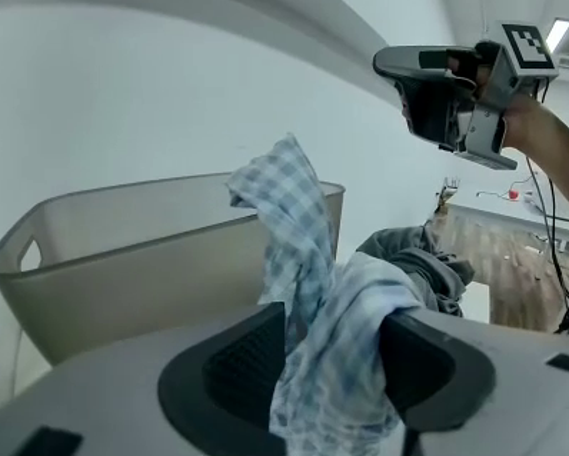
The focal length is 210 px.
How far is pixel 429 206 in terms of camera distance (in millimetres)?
2596

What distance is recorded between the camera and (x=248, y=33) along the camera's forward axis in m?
0.420

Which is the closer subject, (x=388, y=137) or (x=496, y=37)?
(x=388, y=137)

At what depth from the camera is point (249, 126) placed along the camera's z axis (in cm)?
52.1

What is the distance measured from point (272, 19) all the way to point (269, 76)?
172mm

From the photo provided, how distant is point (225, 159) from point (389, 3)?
2.967ft

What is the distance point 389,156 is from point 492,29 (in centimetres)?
324.2

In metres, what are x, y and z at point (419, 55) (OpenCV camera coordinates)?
(0.129, -0.171, 0.146)

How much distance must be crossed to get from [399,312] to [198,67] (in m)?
0.544

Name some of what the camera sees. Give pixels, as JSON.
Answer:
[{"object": "checked cloth", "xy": [323, 315]}]

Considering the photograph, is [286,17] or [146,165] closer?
[146,165]

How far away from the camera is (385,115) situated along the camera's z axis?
1.013m

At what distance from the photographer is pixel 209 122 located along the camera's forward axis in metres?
0.451

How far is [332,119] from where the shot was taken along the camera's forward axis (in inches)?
28.72

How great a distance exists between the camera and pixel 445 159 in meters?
2.868

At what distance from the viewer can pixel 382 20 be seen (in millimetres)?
516

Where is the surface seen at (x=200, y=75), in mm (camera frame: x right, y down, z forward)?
(-195, -325, 397)

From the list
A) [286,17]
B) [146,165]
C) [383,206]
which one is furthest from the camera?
[383,206]
